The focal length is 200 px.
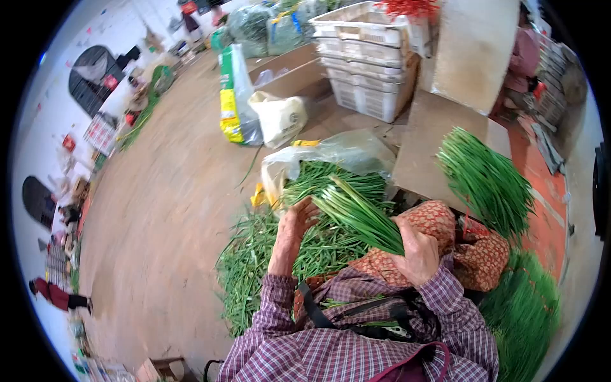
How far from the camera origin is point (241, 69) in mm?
854

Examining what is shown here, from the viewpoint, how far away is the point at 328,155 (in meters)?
0.696

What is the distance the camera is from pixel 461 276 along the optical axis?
341mm

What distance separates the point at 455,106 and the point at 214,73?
2700 mm

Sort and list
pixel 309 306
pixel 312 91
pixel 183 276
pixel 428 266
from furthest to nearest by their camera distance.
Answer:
pixel 312 91
pixel 183 276
pixel 309 306
pixel 428 266

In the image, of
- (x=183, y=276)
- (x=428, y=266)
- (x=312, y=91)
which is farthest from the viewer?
(x=312, y=91)

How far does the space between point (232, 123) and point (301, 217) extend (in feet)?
2.990

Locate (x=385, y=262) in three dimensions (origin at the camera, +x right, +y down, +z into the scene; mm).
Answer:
(164, 154, 391)

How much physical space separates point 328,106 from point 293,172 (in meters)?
0.597

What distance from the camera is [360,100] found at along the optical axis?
39.67 inches

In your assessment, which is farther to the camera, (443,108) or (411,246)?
(443,108)

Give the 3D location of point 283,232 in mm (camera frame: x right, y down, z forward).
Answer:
(-56, 82, 389)

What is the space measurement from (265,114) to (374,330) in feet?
3.419

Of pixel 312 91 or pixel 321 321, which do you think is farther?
pixel 312 91

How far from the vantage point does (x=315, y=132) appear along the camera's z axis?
1.134 m

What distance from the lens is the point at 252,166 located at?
1.122 m

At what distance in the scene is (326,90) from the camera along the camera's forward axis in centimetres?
115.8

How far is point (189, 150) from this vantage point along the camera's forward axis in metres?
1.361

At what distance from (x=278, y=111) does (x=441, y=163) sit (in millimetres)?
775

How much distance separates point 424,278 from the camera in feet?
0.801

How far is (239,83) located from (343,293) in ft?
3.489

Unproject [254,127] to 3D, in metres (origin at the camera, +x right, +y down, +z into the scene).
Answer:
(-0.339, -0.389, 1.095)

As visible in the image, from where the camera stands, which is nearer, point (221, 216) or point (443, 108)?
point (443, 108)
